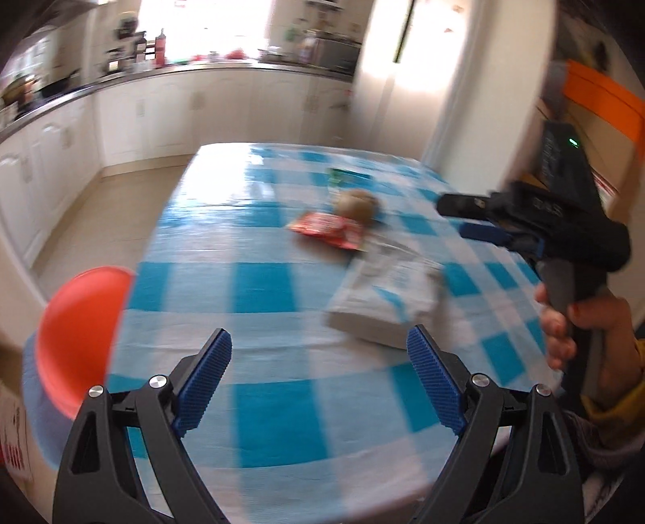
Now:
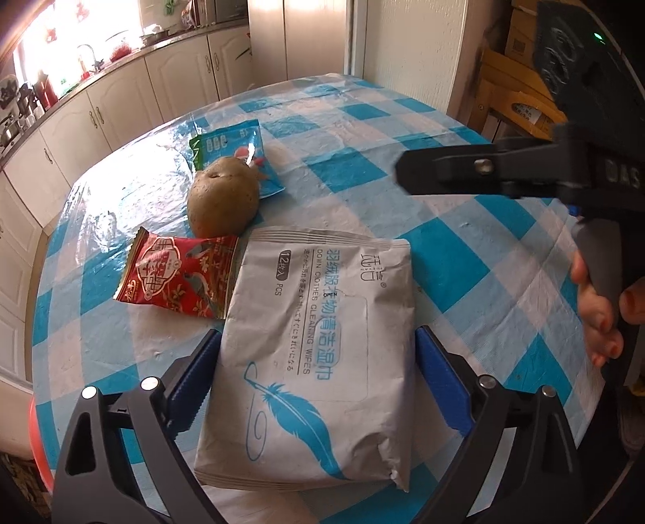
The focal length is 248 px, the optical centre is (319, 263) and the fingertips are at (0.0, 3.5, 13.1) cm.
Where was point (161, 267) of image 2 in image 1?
[328, 223]
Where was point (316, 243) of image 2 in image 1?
[401, 248]
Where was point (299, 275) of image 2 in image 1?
[391, 255]
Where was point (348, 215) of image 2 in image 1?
[417, 245]
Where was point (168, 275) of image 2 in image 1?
[332, 228]
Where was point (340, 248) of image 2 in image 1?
[411, 254]
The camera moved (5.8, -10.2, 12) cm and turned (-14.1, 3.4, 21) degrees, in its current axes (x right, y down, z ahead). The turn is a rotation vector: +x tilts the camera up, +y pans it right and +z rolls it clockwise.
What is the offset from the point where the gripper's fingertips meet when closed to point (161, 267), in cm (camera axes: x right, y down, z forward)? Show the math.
Match in image 1: (328, 223)
Lens distortion: too large to triangulate
Depth ≈ 12.1 cm
Right of the camera ≈ -9.0 cm
Down from the camera ≈ 0.2 cm
From the fingertips = (right, down, depth) − fingertips = (-9.0, 0.2, 12.1) − (0.0, 3.5, 13.1) = (-9.0, -3.3, -1.0) cm
Between the fingers? no
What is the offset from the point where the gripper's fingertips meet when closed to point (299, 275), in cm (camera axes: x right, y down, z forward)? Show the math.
Match in image 1: (391, 255)
Lens distortion: small
Corrected for the turn = (391, 255) rotated by (14.1, -3.4, -21) degrees = (360, 170)
Shift in y = 170 − 275 = -105 px
Pixels from centre = 170 − 263 = -93 px
Depth = (focal length × move down − pixels from centre × move ahead) ÷ shift = (248 × (-10.2) − (-93) × 12) ÷ (-105) = (-2529.6 − (-1116)) ÷ (-105) = -1413.6 ÷ (-105) = 13.5 cm
Right of the camera = (x − centre x) × depth ÷ focal length = (299 − 319) × 13.5 ÷ 248 = -1.1 cm
Down from the camera = (y − centre y) × depth ÷ focal length = (275 − 263) × 13.5 ÷ 248 = 0.7 cm
From the fingertips = (right, down, depth) − fingertips = (-1.1, 0.7, 13.5) − (0.0, 3.5, 13.1) = (-1.1, -2.8, 0.4) cm
Between the fingers? no
